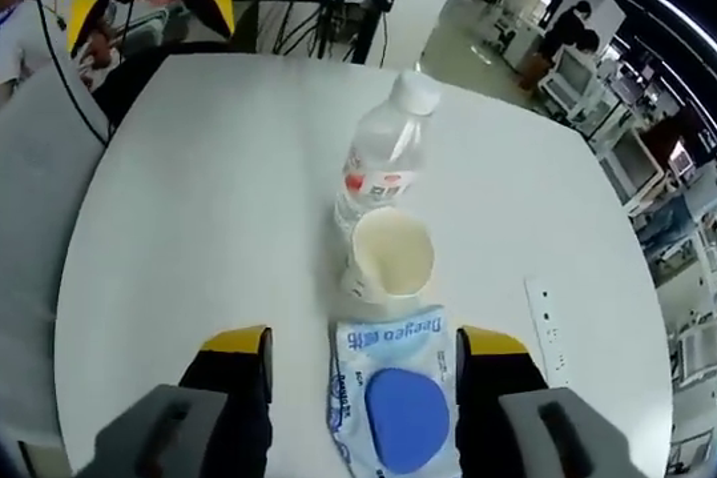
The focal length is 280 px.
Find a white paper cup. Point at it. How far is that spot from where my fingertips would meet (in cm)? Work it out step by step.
Where the fingertips would meet: at (382, 318), depth: about 12.8 cm
White paper cup: at (391, 253), depth: about 20.9 cm
Ahead = object depth - fingertip depth = 20.9 - 12.8 = 8.1 cm
Right of the fingertips: about 1.4 cm
Down from the fingertips: about -1.8 cm
Distance = sqrt(ahead^2 + right^2 + down^2) = sqrt(8.1^2 + 1.4^2 + (-1.8)^2) = 8.4 cm
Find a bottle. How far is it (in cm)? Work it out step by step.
Location: (383, 165)
Edges: (351, 144), (422, 166)
Size in pixels = sqrt((422 - 351)^2 + (166 - 144)^2) = 74 px
True size: about 5.8 cm
Depth = focal length * true size / size in pixels = 280 * 5.8 / 74 = 21.9 cm
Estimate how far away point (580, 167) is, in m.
0.583
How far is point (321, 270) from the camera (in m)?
0.266
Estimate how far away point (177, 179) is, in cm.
27.7
